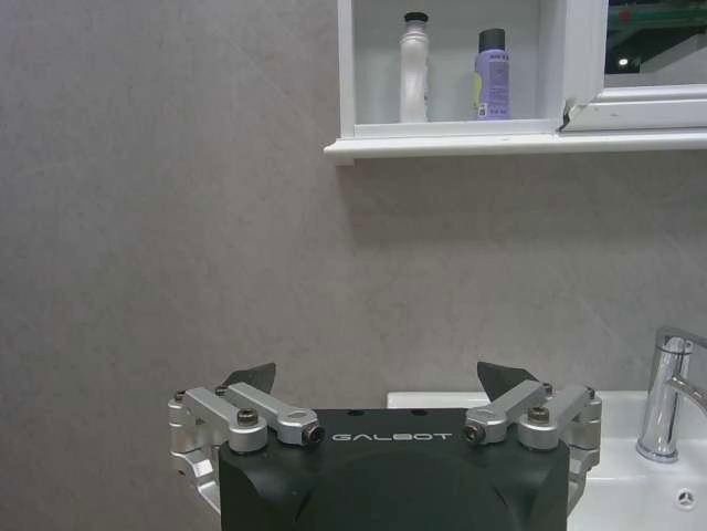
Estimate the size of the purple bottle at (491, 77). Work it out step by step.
True span ≈ 11.9 cm
Edge pixels: (490, 29), (492, 119)
Span in pixels = √((492 − 490)² + (119 − 29)²) = 90 px
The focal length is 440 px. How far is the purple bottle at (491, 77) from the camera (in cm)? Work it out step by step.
Distance = focal length × true span ÷ span in pixels = 440 × 11.9 ÷ 90 = 58.2 cm
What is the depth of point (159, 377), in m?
0.742
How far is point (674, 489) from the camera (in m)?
0.583
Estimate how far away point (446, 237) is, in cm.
67.4
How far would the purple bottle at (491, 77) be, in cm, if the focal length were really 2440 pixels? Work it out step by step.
Distance = focal length × true span ÷ span in pixels = 2440 × 11.9 ÷ 90 = 322.6 cm
